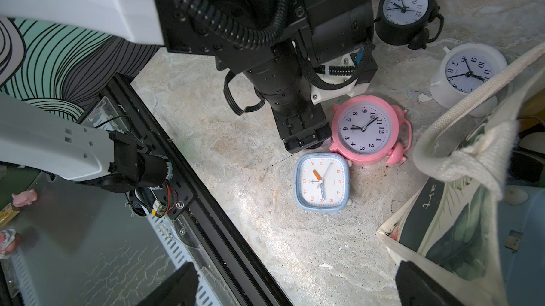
Query: Tallying items from right to left across the image, does the white round clock near (473, 62) get tallied before the light blue square clock near (321, 171)? Format: JSON
Result: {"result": "yes"}
Query: Which direction, left or right from the camera's perspective, does the light blue square clock near (321, 171) travel if someone pushes it directly toward the white round clock near (473, 62)? Format: JSON
Result: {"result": "right"}
Query: A horizontal line sweeps down the photo from the top edge. Which of the white round clock near (473, 62) or the light blue square clock near (321, 171) does it touch first? Format: JSON
Result: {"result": "the white round clock"}
